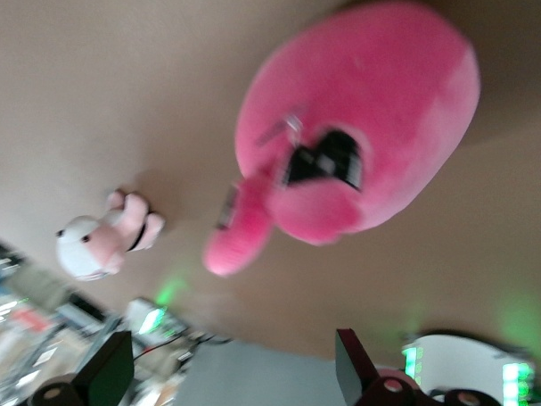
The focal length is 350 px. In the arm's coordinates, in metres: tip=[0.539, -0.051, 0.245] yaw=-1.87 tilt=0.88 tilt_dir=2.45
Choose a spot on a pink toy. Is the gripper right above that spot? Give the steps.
Pink toy: pixel (359, 108)
Spot straight below the gripper: (290, 220)
Offset right in the picture ≈ 0.018 m
Offset up in the picture ≈ 0.050 m
Picture right, in the arm's axes = (cos(yaw), sin(yaw)) = (cos(-1.87), sin(-1.87)) = (-0.295, -0.956)
Picture up, in the arm's axes = (-sin(yaw), cos(yaw)) = (0.956, -0.295)
Move = offset right × picture right + offset up × picture up = 0.018 × (-0.295, -0.956) + 0.050 × (0.956, -0.295) = (0.042, -0.032) m
Target = tip + move = (0.539, -0.051) + (0.042, -0.032) = (0.581, -0.083) m
Length of the move = √(0.042² + (-0.032)²) = 0.053 m
Lined up (within 0.02 m)? 0.053 ≥ 0.02, so no
